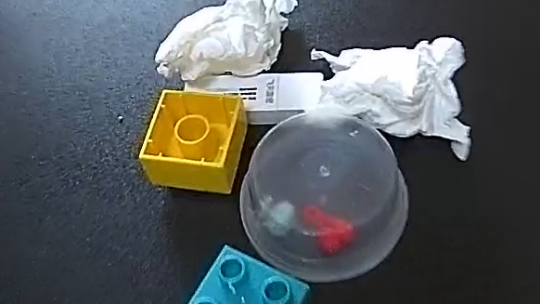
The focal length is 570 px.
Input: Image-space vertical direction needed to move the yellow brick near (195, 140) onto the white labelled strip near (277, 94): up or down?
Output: Up.
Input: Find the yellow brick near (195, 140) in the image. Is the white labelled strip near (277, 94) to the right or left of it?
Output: Right.
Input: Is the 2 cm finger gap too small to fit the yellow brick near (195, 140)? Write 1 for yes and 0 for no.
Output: 1
